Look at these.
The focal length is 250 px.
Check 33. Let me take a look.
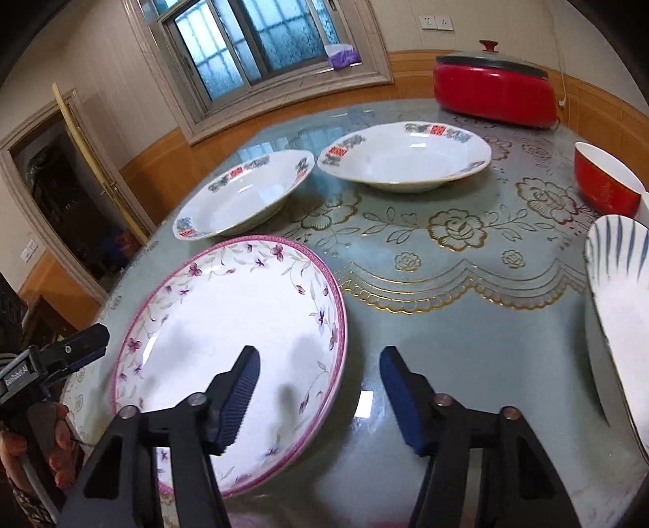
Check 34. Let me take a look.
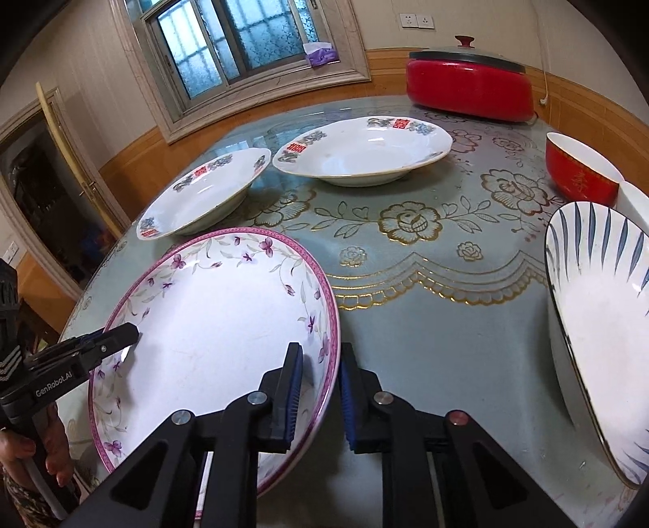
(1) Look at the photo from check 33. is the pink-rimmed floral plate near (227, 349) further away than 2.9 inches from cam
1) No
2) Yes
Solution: 2)
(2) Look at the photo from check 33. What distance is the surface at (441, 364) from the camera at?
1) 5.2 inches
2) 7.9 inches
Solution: 1)
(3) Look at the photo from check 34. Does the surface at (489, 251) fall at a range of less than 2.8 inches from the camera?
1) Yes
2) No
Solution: 2)
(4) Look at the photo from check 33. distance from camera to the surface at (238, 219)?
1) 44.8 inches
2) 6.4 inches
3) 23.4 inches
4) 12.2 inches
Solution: 4)
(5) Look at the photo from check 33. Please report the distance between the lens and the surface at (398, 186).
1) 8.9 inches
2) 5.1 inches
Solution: 1)
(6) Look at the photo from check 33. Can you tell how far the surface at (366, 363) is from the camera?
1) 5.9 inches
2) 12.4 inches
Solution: 1)
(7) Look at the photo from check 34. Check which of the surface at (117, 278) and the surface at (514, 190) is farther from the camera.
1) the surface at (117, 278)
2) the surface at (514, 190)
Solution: 1)
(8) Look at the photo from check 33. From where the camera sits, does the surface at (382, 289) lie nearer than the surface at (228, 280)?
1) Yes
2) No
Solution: 1)
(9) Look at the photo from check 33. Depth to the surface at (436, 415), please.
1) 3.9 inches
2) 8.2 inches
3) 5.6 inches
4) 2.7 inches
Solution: 4)
